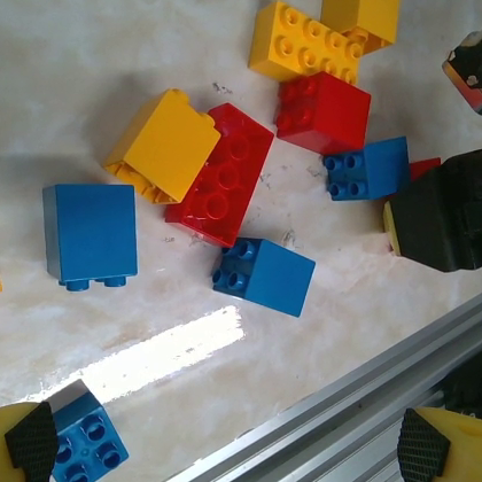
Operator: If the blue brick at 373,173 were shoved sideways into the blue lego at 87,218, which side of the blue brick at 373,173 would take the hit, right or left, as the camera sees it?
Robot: Left
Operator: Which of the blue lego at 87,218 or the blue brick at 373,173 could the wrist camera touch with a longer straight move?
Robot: The blue brick
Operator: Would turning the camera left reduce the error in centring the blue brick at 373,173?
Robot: No
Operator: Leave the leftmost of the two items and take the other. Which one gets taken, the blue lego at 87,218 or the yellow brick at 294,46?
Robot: The yellow brick
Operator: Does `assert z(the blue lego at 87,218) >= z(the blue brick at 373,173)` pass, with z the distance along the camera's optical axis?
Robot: No
